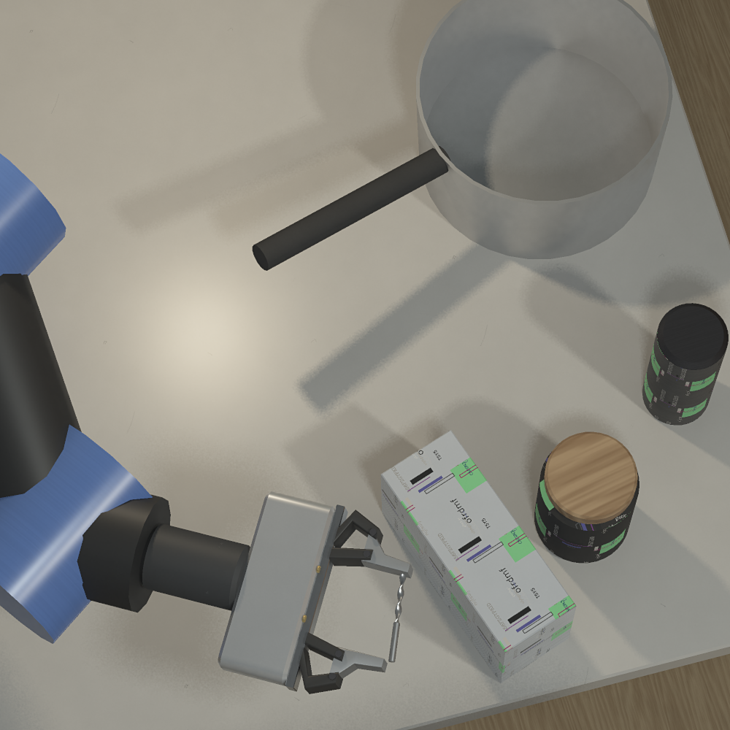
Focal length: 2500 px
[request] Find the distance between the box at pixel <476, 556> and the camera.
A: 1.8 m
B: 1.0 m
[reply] A: 1.8 m
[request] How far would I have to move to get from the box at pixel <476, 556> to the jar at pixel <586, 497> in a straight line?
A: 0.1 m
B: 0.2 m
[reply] A: 0.1 m
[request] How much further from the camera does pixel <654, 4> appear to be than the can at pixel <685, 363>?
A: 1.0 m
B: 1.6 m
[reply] A: 1.0 m
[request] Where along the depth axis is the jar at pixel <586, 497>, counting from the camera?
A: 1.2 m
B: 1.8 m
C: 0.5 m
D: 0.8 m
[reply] B: 1.8 m
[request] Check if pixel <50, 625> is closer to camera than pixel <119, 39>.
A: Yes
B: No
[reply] A: Yes
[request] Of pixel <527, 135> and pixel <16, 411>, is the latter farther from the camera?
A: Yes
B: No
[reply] B: No
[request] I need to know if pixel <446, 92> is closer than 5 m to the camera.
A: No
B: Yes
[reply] B: Yes
